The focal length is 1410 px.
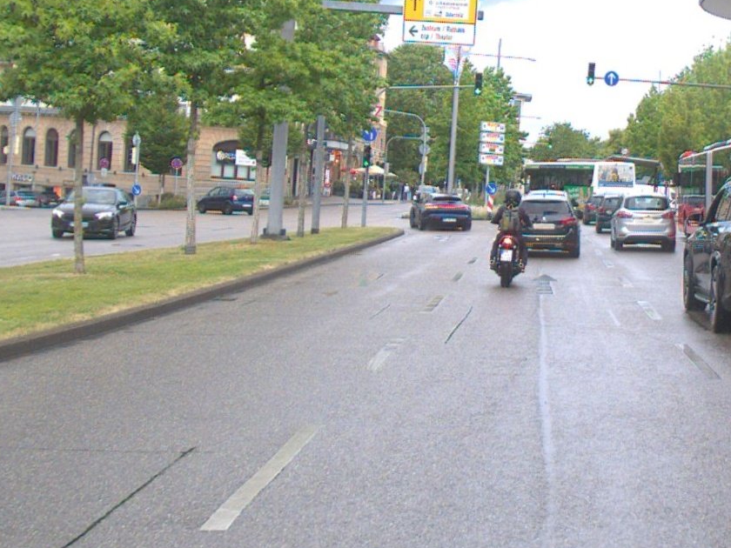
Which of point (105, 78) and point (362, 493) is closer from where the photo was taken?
point (362, 493)

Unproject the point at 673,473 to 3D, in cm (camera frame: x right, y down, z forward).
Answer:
(174, 108, 784)

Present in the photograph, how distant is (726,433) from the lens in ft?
30.2

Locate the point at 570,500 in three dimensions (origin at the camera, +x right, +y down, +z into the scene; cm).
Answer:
(102, 108, 702)

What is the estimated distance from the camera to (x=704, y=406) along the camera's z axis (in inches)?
407

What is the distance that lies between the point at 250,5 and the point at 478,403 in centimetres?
1890

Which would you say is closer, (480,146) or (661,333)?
(661,333)

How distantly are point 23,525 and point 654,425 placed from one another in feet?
14.7

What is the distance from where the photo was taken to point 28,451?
8.53 meters

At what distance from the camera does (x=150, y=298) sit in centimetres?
1773

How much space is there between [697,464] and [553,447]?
0.95 meters

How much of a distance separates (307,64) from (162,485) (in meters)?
27.0

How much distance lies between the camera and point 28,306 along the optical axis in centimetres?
1675

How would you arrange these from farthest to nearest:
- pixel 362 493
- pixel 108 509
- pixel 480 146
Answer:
pixel 480 146
pixel 362 493
pixel 108 509

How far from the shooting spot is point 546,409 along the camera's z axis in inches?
407

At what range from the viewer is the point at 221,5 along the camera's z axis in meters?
27.6

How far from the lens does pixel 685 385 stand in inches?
453

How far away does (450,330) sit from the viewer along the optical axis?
16176 mm

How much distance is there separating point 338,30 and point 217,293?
2135 centimetres

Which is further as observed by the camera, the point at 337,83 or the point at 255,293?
the point at 337,83

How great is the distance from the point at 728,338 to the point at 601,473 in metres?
8.00

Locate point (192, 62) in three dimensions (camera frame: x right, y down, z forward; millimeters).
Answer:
(-3274, -3873, 27275)

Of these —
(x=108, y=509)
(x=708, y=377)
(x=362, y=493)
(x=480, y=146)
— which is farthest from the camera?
(x=480, y=146)
